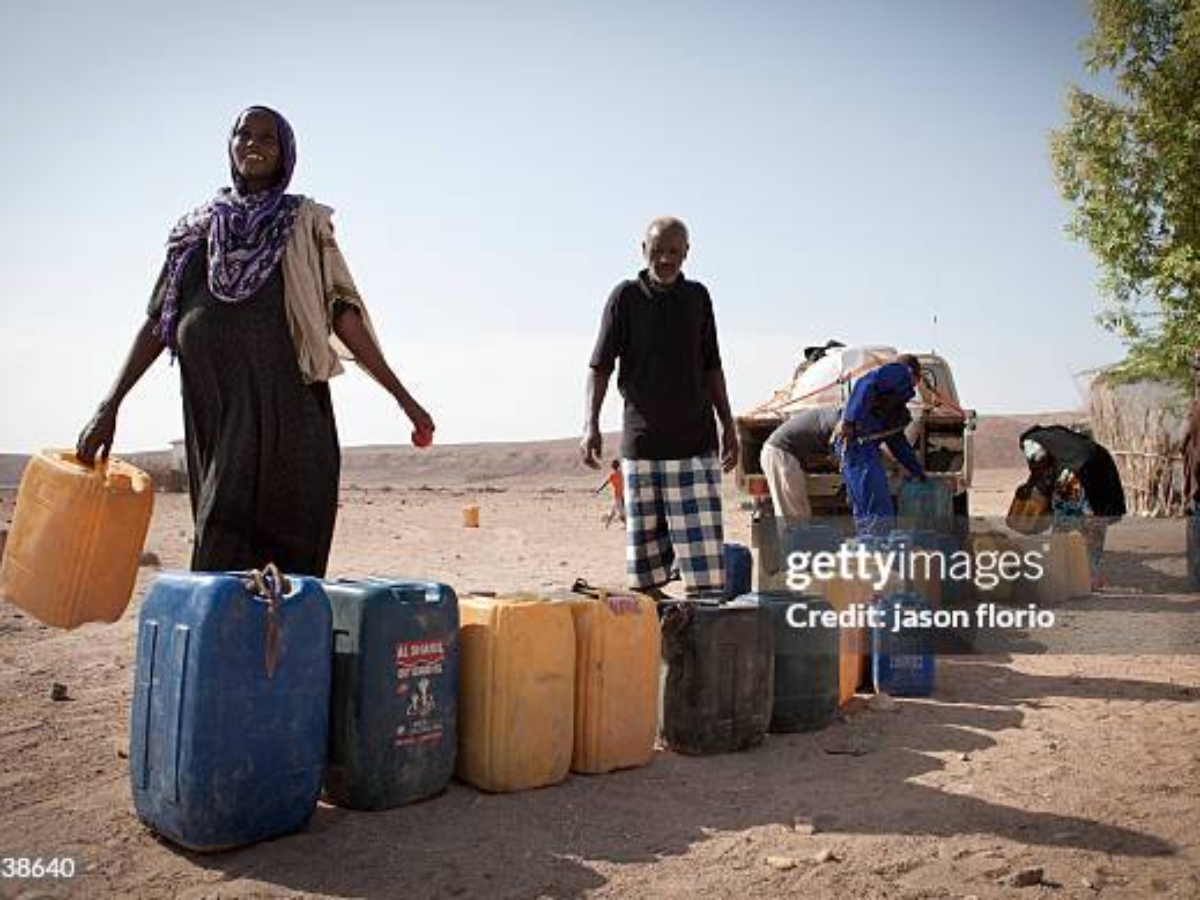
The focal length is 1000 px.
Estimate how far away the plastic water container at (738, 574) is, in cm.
624.8
